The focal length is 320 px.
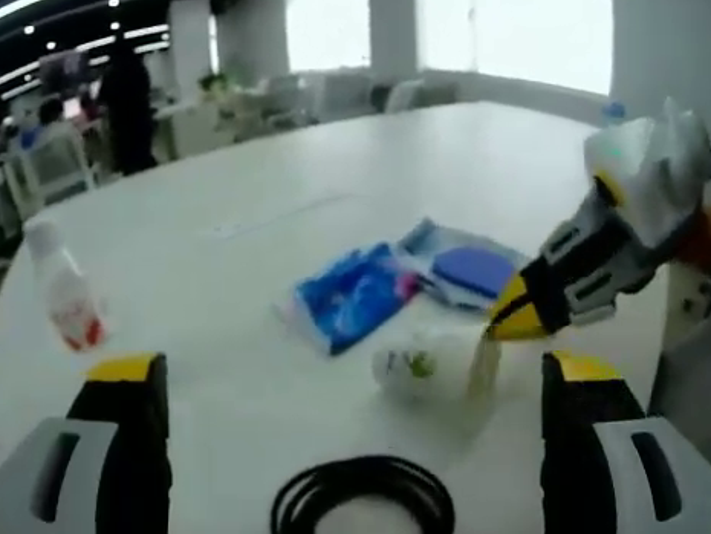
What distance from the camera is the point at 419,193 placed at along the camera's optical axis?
58.2 centimetres

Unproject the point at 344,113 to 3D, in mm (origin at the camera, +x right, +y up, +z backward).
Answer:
(-85, 1217, -2396)

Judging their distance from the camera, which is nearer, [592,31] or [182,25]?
[592,31]

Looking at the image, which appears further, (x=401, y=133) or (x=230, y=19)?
(x=230, y=19)

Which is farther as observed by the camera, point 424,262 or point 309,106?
point 309,106

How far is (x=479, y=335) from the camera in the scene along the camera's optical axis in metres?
0.209

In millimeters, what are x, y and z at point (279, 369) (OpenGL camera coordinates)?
(-68, -94, -279)

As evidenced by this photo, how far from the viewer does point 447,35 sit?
7.096 ft

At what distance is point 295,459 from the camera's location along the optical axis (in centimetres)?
20.7

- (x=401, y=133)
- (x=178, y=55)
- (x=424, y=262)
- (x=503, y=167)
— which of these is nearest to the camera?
(x=424, y=262)

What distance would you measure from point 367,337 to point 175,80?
564.5 cm

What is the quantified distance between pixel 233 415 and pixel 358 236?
0.303 meters

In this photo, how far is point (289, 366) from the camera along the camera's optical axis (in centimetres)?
28.2

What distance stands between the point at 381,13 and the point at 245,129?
69.66 inches

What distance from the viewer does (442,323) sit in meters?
0.318

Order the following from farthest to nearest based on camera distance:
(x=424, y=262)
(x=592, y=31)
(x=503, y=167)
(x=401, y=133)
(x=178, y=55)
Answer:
(x=178, y=55) → (x=592, y=31) → (x=401, y=133) → (x=503, y=167) → (x=424, y=262)

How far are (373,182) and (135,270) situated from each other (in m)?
0.469

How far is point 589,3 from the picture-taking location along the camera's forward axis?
1.148m

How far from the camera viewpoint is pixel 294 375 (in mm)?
274

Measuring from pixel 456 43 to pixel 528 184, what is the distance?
2.302 m

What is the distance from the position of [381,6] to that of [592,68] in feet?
6.823

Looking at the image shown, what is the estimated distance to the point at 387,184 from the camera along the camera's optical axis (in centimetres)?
62.8

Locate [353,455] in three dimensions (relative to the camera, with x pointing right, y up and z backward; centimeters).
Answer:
(-0.1, -14.0, -21.2)
